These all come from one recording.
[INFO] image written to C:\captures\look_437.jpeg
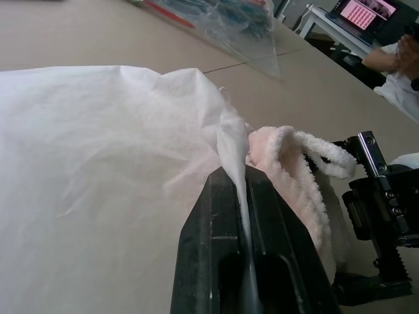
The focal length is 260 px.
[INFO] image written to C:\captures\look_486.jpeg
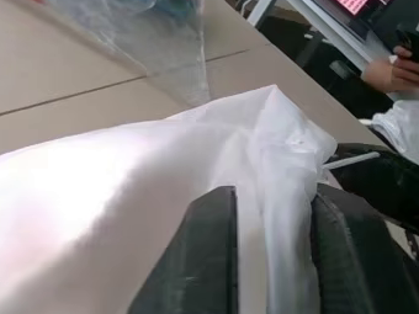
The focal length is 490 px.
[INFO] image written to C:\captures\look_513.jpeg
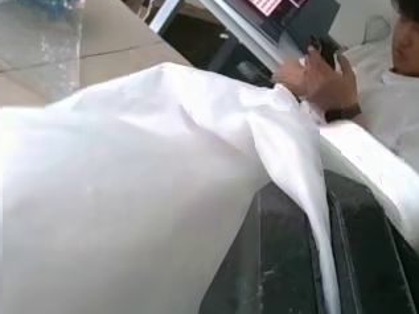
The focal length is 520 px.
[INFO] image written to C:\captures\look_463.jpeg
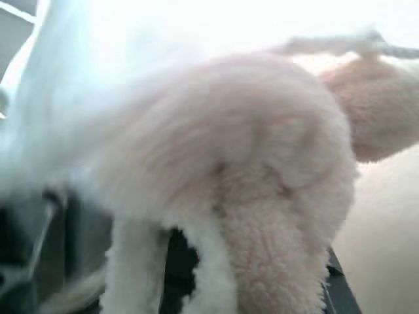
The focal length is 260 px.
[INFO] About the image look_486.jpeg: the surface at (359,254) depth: 69 millimeters.
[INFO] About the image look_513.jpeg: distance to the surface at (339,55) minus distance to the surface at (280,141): 980 millimeters.
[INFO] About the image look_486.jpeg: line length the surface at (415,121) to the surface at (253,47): 631 millimeters.
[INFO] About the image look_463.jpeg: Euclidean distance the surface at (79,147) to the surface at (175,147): 35 millimeters.
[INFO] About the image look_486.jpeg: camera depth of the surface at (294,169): 103 millimeters.
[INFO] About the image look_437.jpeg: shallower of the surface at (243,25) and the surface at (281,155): The surface at (281,155).
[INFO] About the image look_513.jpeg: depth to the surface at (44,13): 506 millimeters.
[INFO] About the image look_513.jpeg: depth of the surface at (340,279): 64 millimeters.
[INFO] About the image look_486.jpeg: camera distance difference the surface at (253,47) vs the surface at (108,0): 215 millimeters.
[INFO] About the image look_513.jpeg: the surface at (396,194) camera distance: 104 millimeters.
